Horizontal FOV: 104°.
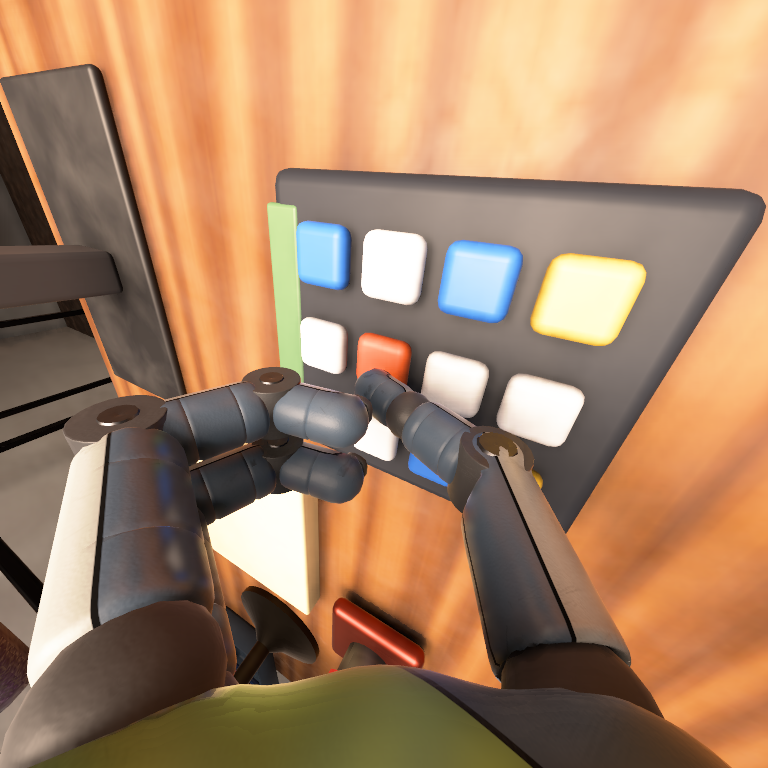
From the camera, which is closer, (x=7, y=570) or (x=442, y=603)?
(x=442, y=603)

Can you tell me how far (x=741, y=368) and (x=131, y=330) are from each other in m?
0.423

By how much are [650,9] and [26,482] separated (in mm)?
1737

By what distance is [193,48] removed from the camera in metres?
0.157

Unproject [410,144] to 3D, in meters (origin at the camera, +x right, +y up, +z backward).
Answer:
(0.012, 0.105, -0.130)

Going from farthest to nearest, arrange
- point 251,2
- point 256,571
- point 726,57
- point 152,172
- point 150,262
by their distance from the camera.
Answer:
point 256,571 → point 150,262 → point 152,172 → point 251,2 → point 726,57

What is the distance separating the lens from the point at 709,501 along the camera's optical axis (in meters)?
0.133

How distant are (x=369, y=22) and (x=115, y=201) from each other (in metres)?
0.221

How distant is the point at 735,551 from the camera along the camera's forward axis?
0.448 feet

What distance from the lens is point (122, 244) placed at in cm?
24.0

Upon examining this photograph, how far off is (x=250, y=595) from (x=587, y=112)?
23.62 inches

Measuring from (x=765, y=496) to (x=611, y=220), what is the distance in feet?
0.442

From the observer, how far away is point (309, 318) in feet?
0.512

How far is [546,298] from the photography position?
10.2 cm

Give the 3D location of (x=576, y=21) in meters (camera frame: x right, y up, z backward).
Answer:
(0.062, 0.117, -0.096)

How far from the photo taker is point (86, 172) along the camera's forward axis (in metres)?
0.224

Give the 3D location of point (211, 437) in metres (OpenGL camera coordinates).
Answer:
(-0.042, -0.013, -0.071)

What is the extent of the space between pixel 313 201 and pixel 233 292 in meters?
0.114

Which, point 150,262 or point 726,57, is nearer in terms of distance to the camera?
point 726,57

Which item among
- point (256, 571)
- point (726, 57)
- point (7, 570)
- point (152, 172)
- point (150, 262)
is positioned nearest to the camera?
point (726, 57)

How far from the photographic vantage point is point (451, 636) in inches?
10.54

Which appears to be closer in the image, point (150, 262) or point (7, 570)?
point (150, 262)

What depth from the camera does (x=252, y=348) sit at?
0.232 metres
